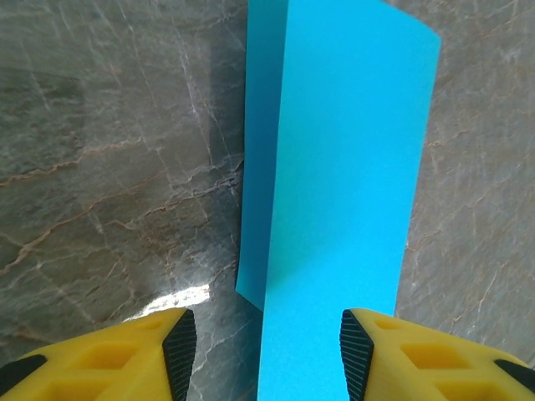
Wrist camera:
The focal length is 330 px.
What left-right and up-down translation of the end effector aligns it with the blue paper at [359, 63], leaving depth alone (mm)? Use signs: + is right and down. 31, -66
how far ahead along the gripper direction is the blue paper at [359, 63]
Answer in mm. 52
